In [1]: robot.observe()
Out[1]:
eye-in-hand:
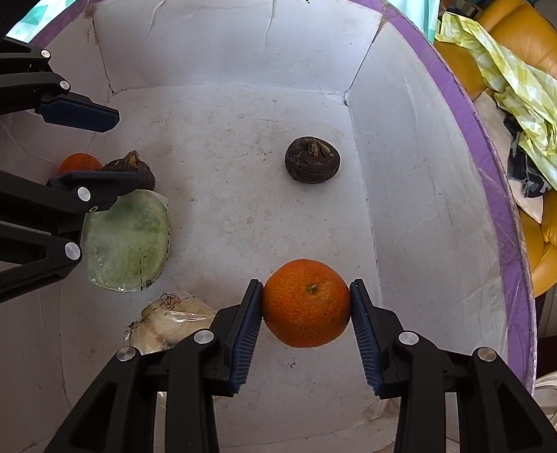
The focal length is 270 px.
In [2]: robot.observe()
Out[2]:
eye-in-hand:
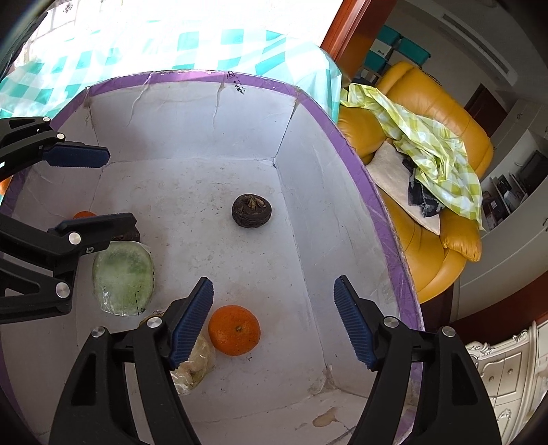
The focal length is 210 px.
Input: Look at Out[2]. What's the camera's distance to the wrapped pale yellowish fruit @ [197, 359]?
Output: 4.5 inches.
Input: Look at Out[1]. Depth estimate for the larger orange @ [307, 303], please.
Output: 4.0 inches.
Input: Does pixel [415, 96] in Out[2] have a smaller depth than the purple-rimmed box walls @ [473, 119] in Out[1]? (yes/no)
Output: No.
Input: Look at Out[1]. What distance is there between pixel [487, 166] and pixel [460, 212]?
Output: 1.1 inches.
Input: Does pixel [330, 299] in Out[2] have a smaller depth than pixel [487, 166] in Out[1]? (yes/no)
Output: No.
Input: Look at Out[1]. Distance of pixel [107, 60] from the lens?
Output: 6.6 inches.
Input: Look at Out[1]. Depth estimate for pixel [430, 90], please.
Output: 4.9 inches.
